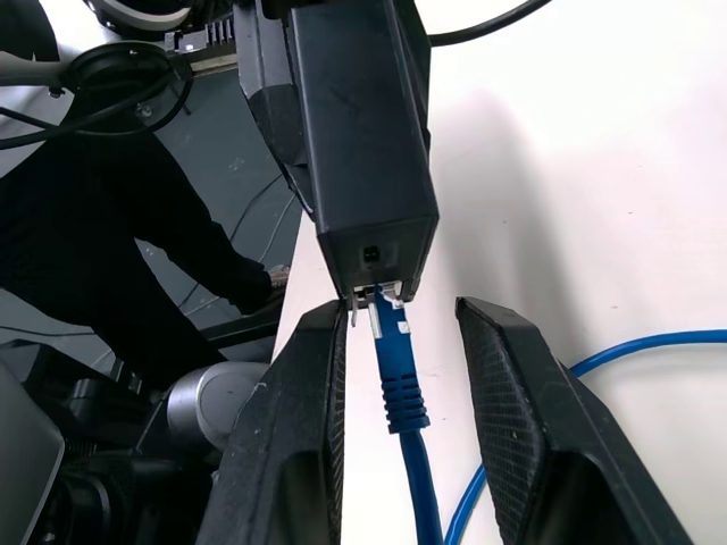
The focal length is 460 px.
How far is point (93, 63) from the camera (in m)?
0.225
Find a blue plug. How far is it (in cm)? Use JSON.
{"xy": [386, 311], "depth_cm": 10.7}
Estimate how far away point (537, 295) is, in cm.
22.4
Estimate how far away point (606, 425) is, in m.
0.062
